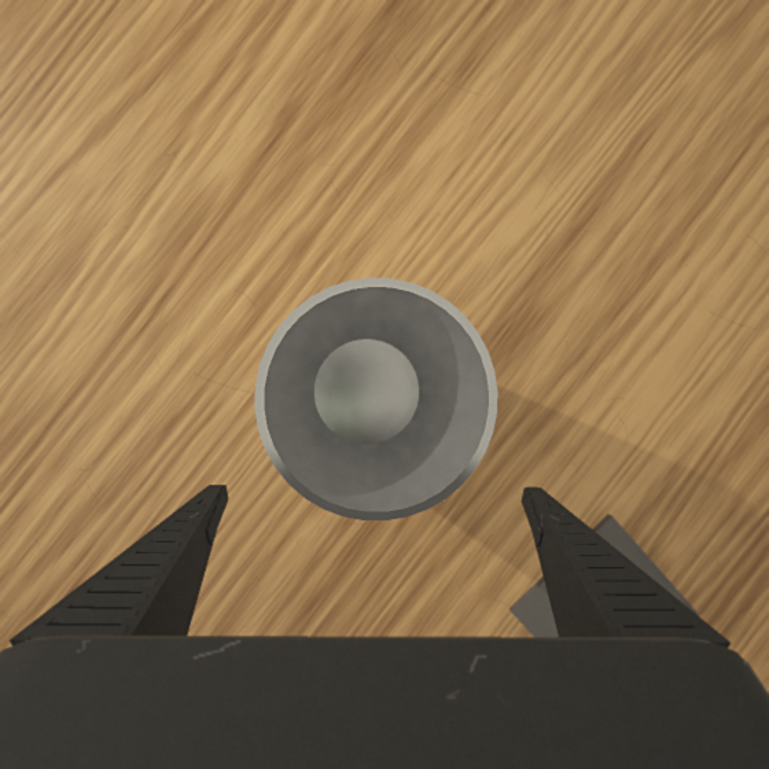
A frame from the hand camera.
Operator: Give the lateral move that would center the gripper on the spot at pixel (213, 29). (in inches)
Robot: left: 3.0 inches
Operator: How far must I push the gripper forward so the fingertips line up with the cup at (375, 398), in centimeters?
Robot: 9.2 centimeters
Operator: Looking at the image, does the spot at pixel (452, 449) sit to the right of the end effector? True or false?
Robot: true
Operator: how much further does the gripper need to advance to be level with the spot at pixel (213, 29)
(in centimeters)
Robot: 17.2 centimeters
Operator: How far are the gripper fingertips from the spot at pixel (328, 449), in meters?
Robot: 0.067 meters
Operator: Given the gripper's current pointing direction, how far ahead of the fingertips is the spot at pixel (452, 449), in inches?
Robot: 1.4 inches
